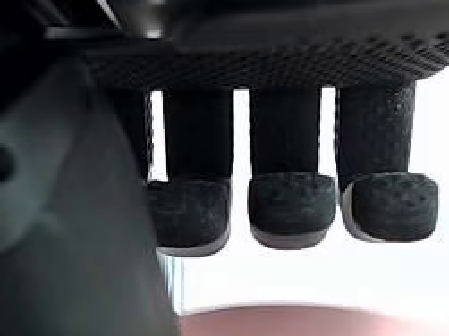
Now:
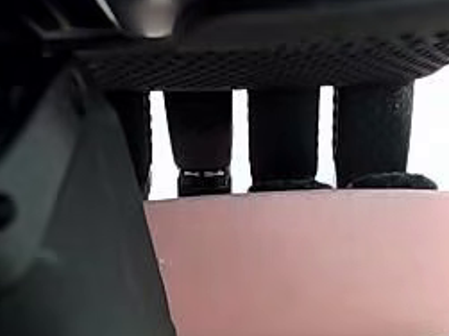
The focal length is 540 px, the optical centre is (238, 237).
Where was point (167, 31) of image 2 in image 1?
on the gripper
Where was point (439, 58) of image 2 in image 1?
on the gripper
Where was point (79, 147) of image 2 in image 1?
on the gripper
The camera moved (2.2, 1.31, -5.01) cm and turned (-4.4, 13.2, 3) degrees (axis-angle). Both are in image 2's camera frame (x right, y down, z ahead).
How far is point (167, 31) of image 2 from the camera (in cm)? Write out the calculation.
Same point in image 1: it moves with the camera, so can't triangulate
Depth ~ 5.2 cm
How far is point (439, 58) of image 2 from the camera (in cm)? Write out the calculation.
Same point in image 1: it moves with the camera, so can't triangulate
Depth ~ 8.3 cm
